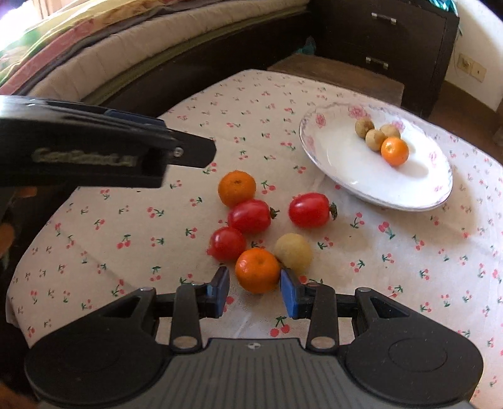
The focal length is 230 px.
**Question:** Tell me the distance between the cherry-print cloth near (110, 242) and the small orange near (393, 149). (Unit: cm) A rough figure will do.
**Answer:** Just about 31 cm.

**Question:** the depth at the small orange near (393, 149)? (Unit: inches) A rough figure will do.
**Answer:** Around 8 in.

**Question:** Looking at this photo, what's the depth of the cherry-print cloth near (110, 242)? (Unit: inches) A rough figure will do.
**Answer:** Roughly 8 in.

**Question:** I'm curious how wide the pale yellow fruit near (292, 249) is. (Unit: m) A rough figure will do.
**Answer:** It measures about 0.03 m.

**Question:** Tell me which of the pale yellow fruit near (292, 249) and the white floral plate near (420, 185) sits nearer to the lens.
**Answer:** It looks like the pale yellow fruit is nearer.

